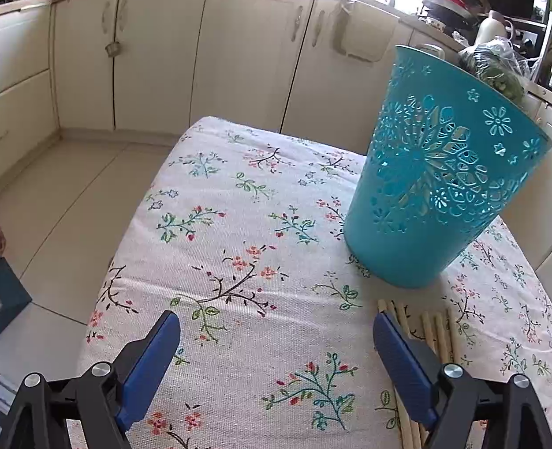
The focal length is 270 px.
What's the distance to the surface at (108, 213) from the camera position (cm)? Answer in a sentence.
Relative to the camera, the surface at (108, 213) sits at a depth of 75.0 cm.
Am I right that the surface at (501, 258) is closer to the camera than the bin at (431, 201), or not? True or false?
False
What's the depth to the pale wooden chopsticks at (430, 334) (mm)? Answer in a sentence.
Along the camera's viewing axis, the pale wooden chopsticks at (430, 334) is 162 mm out.
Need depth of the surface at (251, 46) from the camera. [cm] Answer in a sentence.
The depth of the surface at (251, 46) is 81.2 cm.
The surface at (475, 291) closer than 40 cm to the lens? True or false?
True
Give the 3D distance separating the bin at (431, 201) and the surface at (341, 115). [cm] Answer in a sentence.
The estimated distance from the surface at (341, 115) to the bin at (431, 201) is 93.1 cm.
